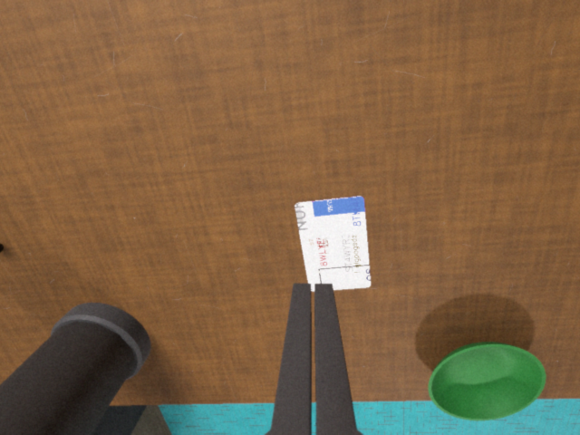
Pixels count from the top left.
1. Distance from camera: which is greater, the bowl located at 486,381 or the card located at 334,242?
the bowl
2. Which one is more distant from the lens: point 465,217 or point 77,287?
point 77,287
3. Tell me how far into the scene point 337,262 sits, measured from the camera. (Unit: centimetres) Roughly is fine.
27 cm
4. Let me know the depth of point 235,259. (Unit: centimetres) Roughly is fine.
29 cm
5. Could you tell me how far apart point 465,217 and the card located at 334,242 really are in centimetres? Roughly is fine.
10 cm
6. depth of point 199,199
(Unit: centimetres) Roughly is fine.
26 cm
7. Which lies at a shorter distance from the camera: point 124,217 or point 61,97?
point 61,97
